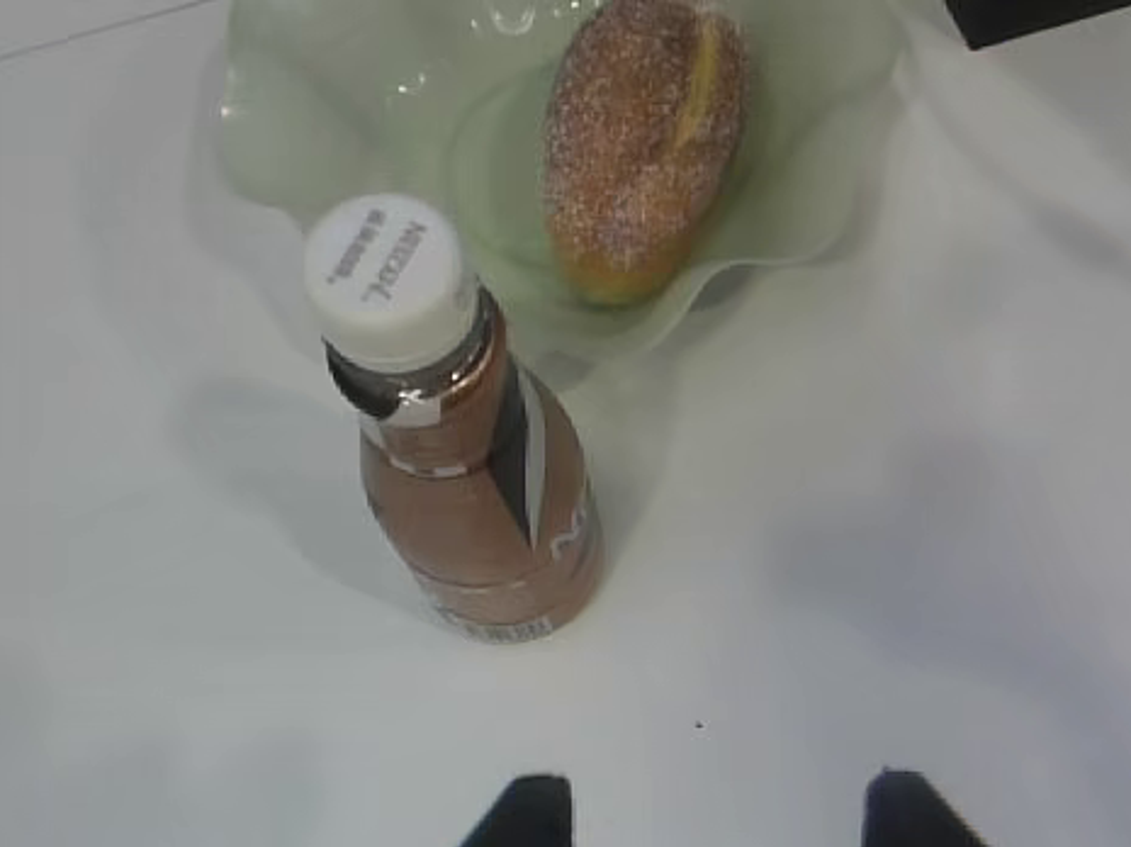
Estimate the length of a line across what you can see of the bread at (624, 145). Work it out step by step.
Physical size ≈ 5.7 cm
Edges: (548, 120), (724, 178)
Size in pixels = √((724 - 548)² + (178 - 120)²) = 185 px
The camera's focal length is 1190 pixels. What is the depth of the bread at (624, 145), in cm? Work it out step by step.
Depth = focal length × physical size / size in pixels = 1190 × 5.7 / 185 = 36.7 cm
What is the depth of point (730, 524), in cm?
38.1
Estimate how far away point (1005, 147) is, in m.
0.432
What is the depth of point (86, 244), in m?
0.427
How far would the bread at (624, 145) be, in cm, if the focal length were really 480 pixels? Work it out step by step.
Depth = focal length × physical size / size in pixels = 480 × 5.7 / 185 = 14.8 cm
